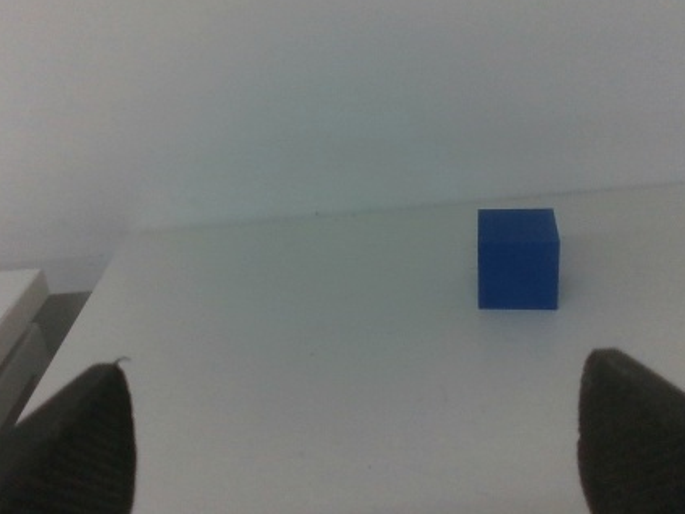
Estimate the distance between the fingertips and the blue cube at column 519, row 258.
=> 369 millimeters
